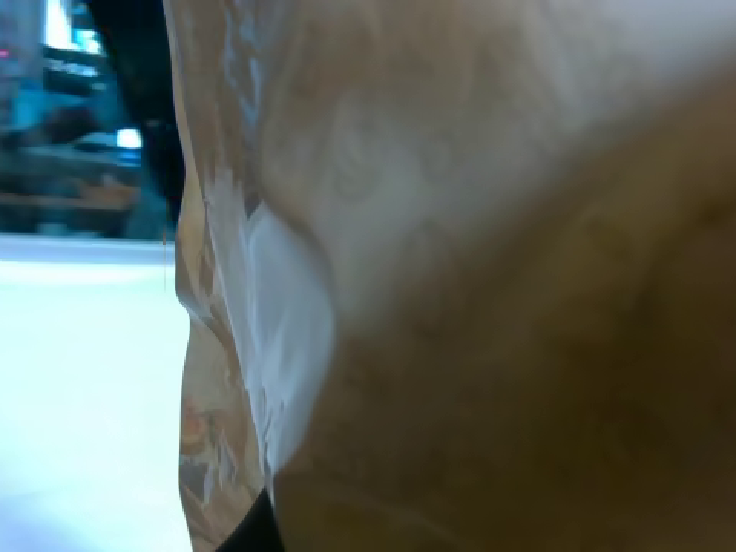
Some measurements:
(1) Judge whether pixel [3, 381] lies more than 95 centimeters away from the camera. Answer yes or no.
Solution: no
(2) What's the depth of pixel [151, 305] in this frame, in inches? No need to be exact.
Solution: 18 inches
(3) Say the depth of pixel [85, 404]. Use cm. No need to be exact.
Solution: 46 centimeters
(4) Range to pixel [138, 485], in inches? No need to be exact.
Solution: 20 inches
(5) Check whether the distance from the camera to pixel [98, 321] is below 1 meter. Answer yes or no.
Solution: yes
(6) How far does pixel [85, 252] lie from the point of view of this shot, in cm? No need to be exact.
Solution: 44 centimeters
